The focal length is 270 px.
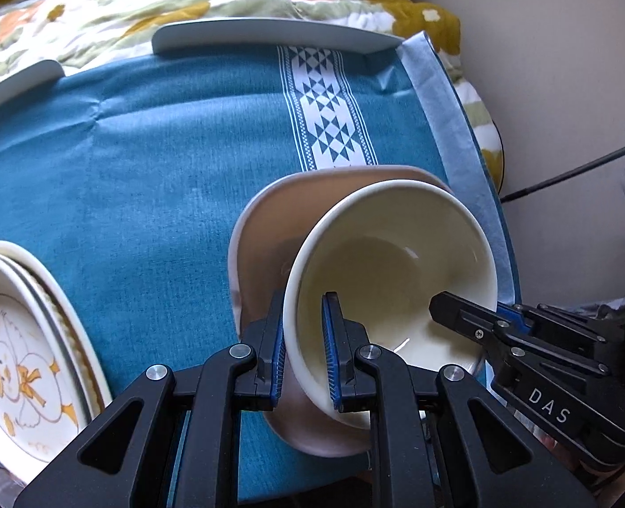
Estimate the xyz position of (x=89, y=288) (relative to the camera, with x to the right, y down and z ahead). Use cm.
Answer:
(-15.7, 2.8, 14.6)

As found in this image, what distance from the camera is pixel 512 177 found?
0.71 meters

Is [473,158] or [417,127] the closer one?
[473,158]

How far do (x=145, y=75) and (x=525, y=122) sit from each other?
0.98 meters

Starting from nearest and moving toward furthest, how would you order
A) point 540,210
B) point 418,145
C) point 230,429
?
point 230,429, point 418,145, point 540,210

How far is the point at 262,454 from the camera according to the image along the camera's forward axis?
0.16 meters

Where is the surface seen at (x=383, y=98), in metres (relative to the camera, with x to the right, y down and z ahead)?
(0.080, -0.170, 0.262)

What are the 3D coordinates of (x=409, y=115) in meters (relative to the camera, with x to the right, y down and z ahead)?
(0.107, -0.148, 0.258)

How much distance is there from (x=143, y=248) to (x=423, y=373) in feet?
0.59

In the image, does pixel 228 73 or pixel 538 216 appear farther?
pixel 538 216

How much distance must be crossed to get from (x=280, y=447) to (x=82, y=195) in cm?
24.3

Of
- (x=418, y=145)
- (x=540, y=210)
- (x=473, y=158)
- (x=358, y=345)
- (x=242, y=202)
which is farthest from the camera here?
(x=540, y=210)

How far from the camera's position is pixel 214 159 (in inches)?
7.57

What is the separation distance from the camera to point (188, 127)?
19.0 cm

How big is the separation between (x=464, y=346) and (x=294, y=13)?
0.72 meters

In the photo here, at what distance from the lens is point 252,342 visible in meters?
0.09

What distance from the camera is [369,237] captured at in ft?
0.48

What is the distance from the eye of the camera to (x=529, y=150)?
62.4 cm

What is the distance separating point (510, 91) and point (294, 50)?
33.49 inches

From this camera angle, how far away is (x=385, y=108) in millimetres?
259

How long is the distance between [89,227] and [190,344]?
0.376ft

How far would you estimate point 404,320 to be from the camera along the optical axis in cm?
15.8

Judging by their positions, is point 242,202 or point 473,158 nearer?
point 242,202
